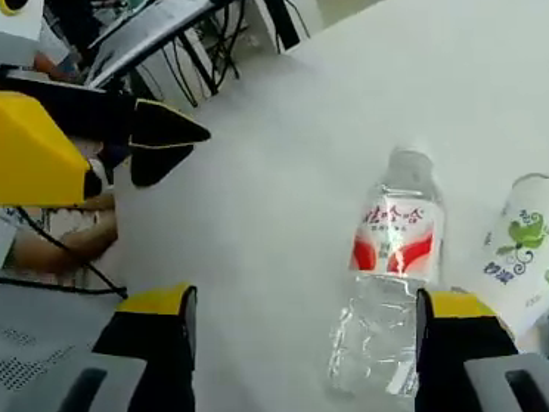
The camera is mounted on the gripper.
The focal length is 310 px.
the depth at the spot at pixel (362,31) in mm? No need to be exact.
408 mm

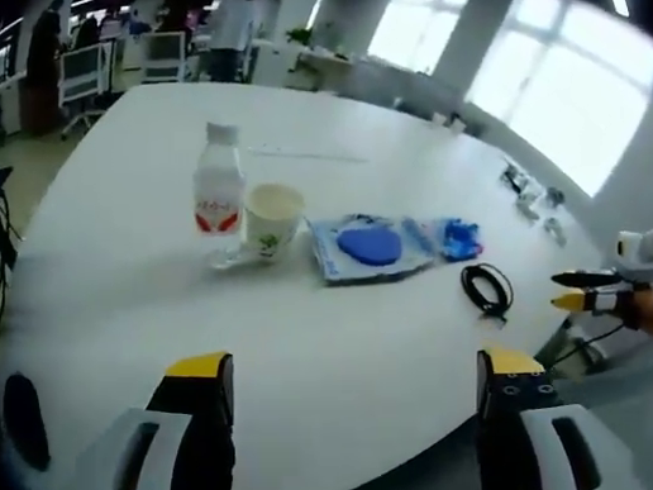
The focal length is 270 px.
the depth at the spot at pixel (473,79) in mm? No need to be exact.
2205 mm

